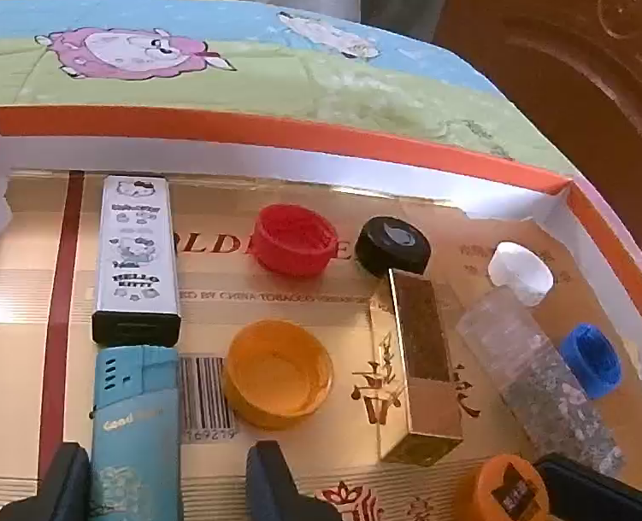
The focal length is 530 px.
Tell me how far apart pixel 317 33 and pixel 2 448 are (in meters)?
0.433

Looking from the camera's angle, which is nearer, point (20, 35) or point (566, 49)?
point (20, 35)

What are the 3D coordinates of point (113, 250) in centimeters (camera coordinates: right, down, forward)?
(-6.3, -0.4, 15.1)

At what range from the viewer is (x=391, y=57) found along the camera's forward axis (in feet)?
1.513

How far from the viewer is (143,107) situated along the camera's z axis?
0.192 metres

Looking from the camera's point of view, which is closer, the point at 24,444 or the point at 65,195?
the point at 24,444

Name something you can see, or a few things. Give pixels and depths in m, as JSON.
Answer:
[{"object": "white Hello Kitty lighter", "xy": [137, 259], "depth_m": 0.152}, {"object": "orange-rimmed tray", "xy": [263, 126], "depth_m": 0.213}, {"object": "open orange cap", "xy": [278, 376], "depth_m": 0.141}, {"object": "teal lighter", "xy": [137, 502], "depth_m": 0.100}]

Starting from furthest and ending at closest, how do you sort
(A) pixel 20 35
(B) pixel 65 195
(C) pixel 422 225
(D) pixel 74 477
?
1. (A) pixel 20 35
2. (C) pixel 422 225
3. (B) pixel 65 195
4. (D) pixel 74 477

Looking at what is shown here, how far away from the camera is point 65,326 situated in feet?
0.456

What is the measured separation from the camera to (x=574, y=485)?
0.450ft

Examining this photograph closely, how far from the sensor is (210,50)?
1.140 ft

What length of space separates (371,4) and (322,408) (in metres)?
1.564

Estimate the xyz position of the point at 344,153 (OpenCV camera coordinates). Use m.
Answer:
(0.012, -0.047, 0.232)

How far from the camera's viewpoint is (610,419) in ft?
0.630

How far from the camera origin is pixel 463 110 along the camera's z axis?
411mm

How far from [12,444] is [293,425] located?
76mm

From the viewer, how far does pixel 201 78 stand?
0.307m

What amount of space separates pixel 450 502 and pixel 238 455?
0.066m
